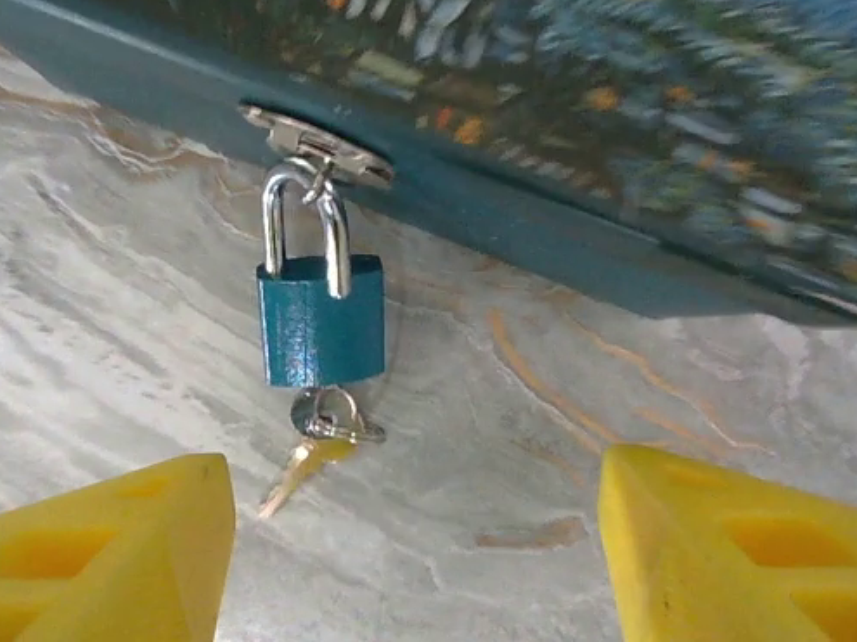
> Distance and direction, both horizontal and vertical, from the gripper's aim to the hasp near [312, 139]?
Options: left 0.015 m, down 0.042 m | left 0.015 m, up 0.042 m
left 0.015 m, up 0.042 m
> Fingertips to the brass key near [296, 469]: how far?
Options: 0.042 m | 0.093 m | 0.062 m | 0.137 m
0.062 m
> How far forward of the tool tip is the hasp near [312, 139], along the tool axis?
Options: 0.005 m | 0.011 m | 0.023 m
0.023 m
